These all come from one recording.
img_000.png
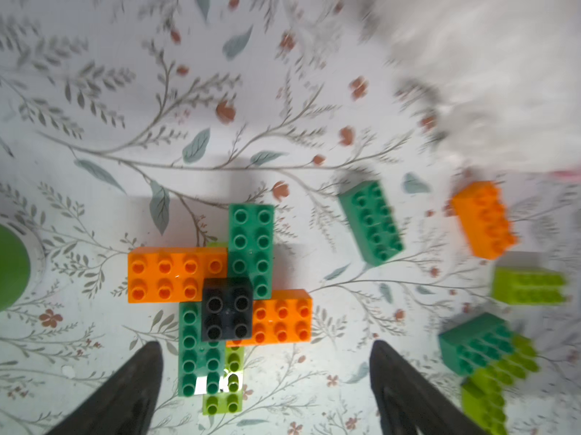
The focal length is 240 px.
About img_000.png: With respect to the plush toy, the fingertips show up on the left side of the frame.
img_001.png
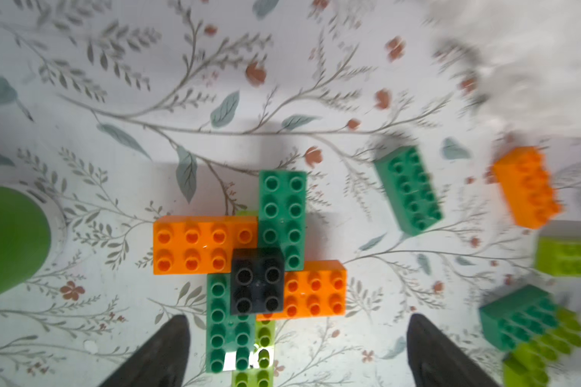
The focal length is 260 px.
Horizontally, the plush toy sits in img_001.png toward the right.
